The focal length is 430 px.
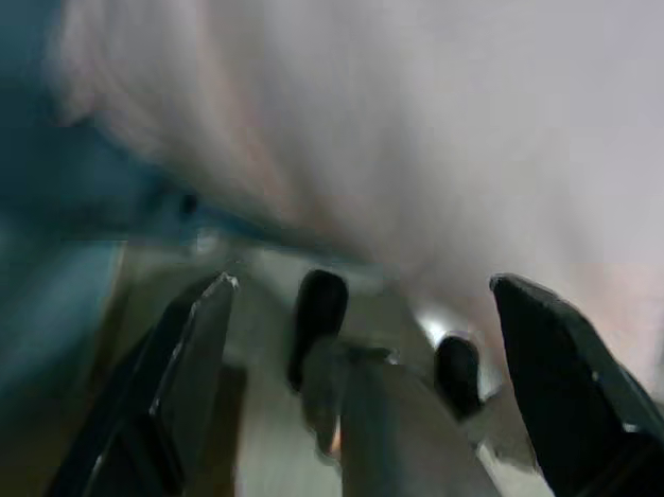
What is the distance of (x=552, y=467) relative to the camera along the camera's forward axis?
81 mm

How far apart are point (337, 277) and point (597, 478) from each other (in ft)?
2.115

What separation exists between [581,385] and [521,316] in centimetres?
2.4

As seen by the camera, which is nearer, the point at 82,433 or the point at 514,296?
the point at 82,433

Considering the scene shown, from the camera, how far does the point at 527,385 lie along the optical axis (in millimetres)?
92

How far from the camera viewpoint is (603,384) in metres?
0.071

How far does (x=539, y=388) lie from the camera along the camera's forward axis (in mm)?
87

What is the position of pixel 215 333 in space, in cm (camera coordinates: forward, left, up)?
(9.7, 2.6, -1.9)

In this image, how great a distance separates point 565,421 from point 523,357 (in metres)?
0.019

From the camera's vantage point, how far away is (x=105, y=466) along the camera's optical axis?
62 mm

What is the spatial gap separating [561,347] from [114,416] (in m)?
0.078

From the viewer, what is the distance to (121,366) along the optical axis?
0.075m

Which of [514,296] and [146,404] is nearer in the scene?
[146,404]

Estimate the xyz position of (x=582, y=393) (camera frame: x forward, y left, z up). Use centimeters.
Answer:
(7.4, -4.3, -2.5)

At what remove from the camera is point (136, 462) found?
0.226ft

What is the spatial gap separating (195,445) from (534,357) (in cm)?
7.1

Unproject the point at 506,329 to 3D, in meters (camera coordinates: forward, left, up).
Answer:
(0.105, -0.042, -0.020)

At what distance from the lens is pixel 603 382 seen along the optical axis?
0.233 feet

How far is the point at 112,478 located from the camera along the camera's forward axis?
6.4 centimetres
